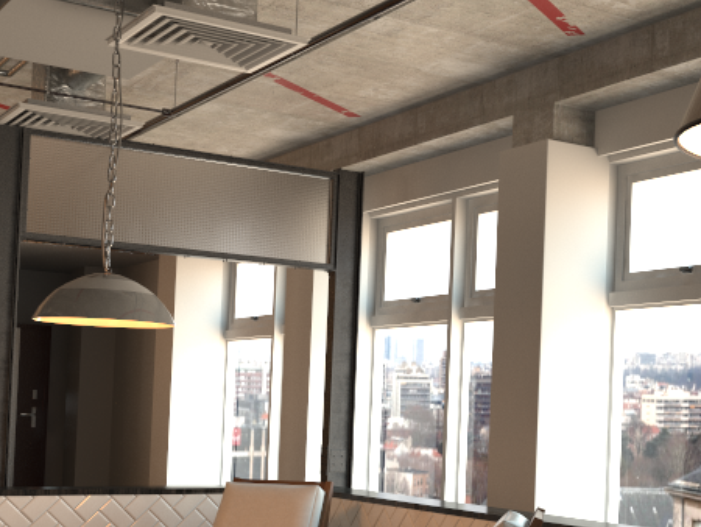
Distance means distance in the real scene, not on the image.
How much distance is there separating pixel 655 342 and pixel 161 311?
258cm

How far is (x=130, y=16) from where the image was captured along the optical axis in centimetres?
583

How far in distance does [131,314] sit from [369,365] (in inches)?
171

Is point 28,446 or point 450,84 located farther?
point 28,446

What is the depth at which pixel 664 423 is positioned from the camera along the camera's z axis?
20.8 feet

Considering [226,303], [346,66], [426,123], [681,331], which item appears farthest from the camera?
[226,303]

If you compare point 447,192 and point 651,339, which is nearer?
point 651,339

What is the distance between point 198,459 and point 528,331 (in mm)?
5548

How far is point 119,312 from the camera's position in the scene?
5.03 m

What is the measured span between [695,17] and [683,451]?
2073 mm

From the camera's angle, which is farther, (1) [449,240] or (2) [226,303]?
(2) [226,303]

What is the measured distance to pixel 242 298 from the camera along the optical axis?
1167cm

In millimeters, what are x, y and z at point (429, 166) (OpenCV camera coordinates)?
(516, -618, 8446)

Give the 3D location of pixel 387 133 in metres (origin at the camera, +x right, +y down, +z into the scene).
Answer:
(0.25, -0.81, 8.42)

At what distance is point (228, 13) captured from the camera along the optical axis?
5.49m

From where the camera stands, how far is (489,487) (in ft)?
22.4

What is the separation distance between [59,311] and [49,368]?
33.1 feet

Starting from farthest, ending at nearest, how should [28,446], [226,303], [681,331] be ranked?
1. [28,446]
2. [226,303]
3. [681,331]

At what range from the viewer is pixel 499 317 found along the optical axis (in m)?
6.91

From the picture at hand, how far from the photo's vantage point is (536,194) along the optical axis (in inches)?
264

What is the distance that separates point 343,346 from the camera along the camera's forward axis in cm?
829

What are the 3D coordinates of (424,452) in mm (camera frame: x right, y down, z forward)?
(487, 1236, 8522)

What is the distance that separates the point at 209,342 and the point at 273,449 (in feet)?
4.86
